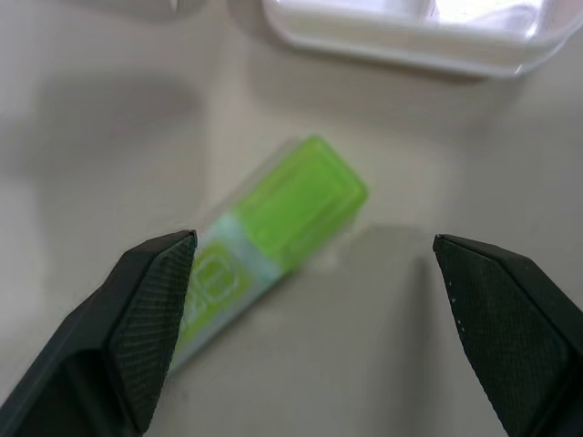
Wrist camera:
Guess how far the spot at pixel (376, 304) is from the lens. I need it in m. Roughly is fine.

0.11 meters

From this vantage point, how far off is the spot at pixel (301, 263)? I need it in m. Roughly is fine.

0.11 meters

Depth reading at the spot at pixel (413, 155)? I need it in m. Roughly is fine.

0.11 meters

